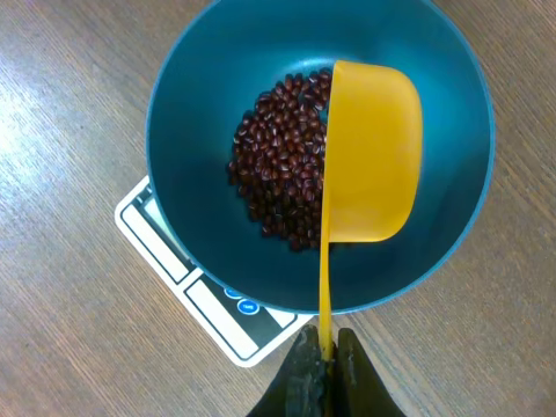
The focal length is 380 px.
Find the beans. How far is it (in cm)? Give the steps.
Position in the image: (275, 162)
Opposite edges: (271, 237), (282, 81)
Apparent size = √((282 - 271)² + (237 - 81)²) = 156 px
Real size ≈ 10.0 cm
Distance from the camera = focal length · real size / apparent size = 380 · 10.0 / 156 = 24.4 cm
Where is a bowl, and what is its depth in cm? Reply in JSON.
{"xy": [191, 110], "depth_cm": 20.4}
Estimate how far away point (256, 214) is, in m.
0.24
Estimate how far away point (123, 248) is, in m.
0.29
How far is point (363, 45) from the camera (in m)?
0.22
